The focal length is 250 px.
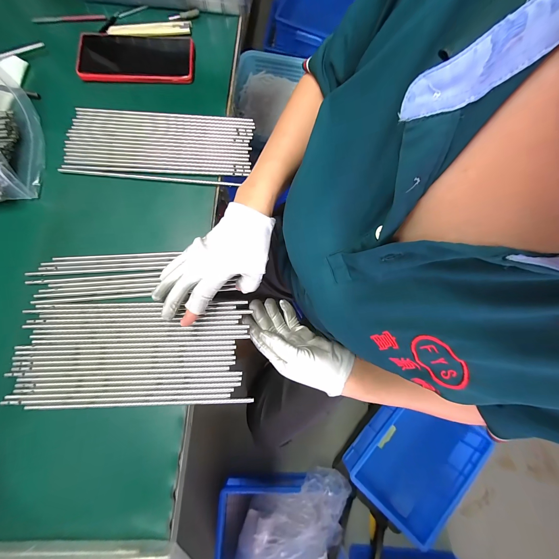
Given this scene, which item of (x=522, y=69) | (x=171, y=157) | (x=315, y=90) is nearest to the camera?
(x=522, y=69)

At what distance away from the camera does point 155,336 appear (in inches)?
11.92

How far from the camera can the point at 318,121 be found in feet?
0.749

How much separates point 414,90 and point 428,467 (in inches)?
43.29

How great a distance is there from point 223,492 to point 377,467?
51.6 cm

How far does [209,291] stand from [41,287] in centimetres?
21.9

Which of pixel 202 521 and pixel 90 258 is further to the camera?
pixel 202 521

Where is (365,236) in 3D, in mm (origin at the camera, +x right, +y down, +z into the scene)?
(68, -34, 198)

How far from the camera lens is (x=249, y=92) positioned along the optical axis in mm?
762

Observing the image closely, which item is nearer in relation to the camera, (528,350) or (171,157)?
(528,350)

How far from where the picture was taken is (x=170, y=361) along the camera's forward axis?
0.980 ft

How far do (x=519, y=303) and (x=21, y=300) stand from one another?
1.561 feet

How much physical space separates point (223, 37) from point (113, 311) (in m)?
0.460

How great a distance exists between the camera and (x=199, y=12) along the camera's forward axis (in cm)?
40.0

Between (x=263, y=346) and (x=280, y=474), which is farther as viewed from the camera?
(x=280, y=474)

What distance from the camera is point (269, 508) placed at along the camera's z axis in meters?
0.830

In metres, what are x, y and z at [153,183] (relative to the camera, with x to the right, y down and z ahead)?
(-0.175, -0.133, 0.346)

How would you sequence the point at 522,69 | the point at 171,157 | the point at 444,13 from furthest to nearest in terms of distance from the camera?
the point at 171,157
the point at 444,13
the point at 522,69

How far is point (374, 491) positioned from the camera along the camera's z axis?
0.791 m

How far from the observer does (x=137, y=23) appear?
39.0 centimetres

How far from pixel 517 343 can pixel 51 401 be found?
0.433m

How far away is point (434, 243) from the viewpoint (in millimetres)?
153

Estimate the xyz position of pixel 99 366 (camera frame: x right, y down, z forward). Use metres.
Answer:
(-0.209, 0.101, 0.291)
